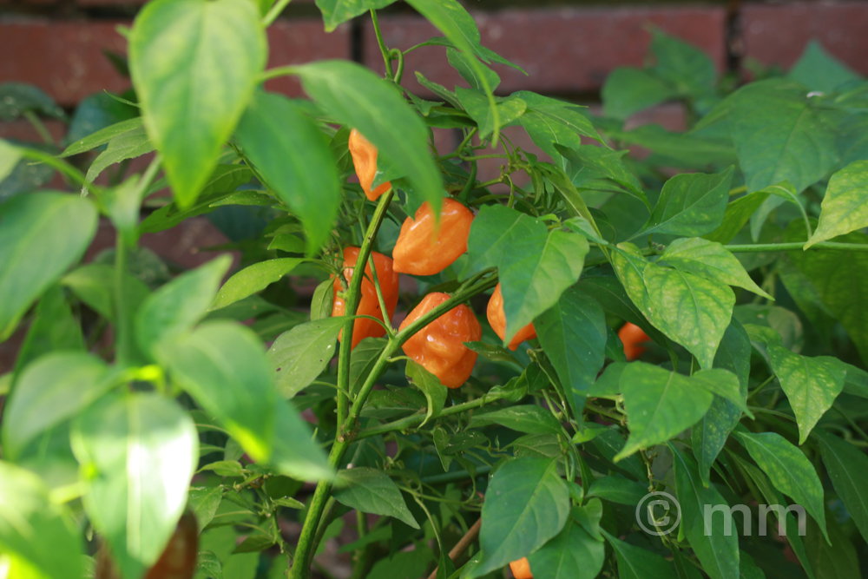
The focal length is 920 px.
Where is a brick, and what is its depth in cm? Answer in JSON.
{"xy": [554, 43], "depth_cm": 51.8}
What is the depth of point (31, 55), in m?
0.489
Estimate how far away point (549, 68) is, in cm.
52.1
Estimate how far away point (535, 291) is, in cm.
16.7
